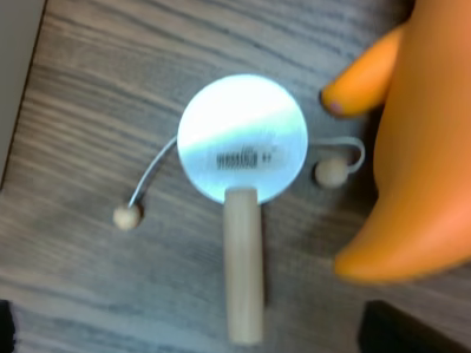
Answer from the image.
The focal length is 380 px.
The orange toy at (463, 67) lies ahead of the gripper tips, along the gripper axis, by 0.031 meters.
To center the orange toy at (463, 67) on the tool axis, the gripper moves 0.073 meters right and 0.057 meters up.
